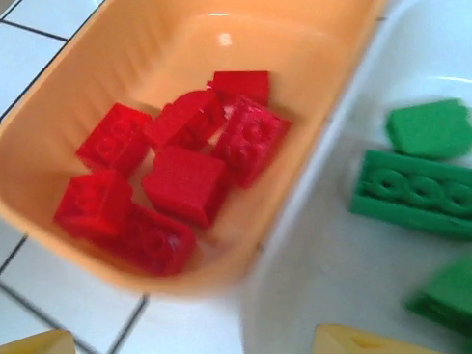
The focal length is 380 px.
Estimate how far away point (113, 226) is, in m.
0.197
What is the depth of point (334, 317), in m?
0.194
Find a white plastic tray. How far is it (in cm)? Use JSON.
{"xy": [334, 265], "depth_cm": 20.5}
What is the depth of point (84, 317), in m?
0.226
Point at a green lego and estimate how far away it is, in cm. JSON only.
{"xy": [444, 199], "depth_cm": 18.7}
